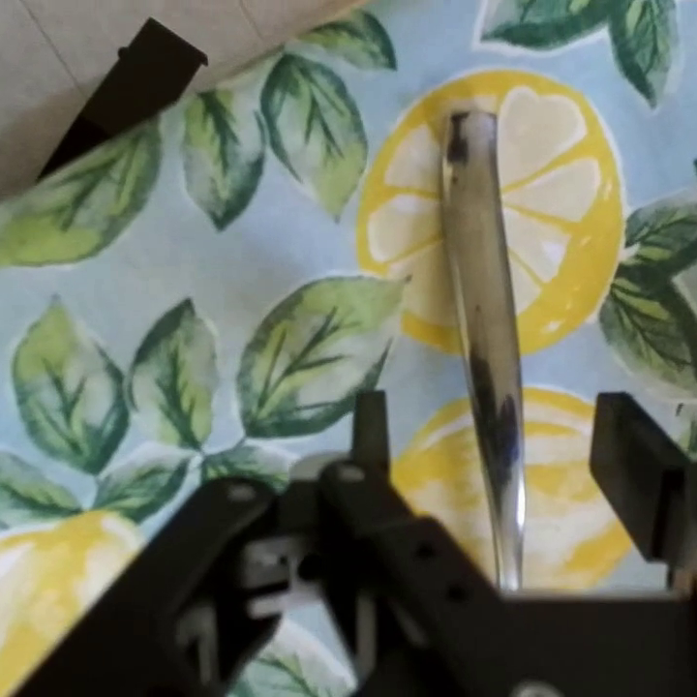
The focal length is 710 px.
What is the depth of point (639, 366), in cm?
20.3
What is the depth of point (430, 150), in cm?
18.7
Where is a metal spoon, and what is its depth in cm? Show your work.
Pixel: (475, 243)
Edge pixels: (462, 353), (518, 347)
Span in pixels = sqrt((518 - 462)**2 + (353 - 347)**2) = 56 px
True span ~ 1.5 cm
Distance from the camera = focal length * true span / span in pixels = 710 * 1.5 / 56 = 19.0 cm
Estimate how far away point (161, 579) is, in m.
0.10
